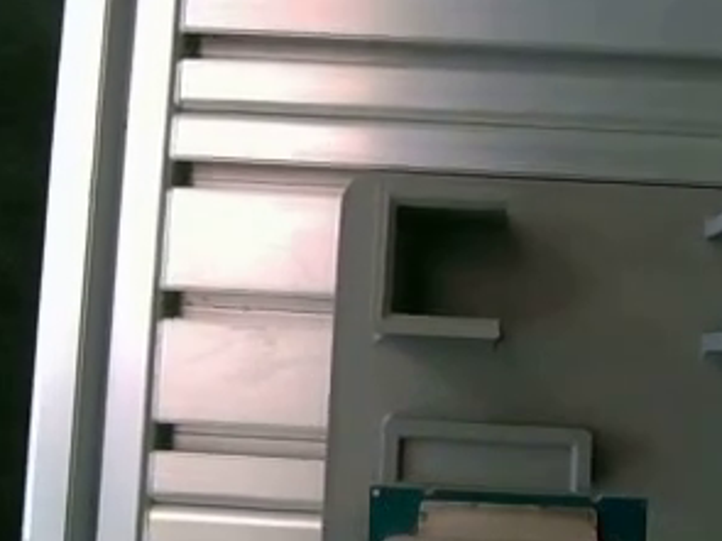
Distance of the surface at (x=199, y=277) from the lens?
29.9 centimeters

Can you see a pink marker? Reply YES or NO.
NO

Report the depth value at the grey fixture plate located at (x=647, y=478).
27.4 centimeters

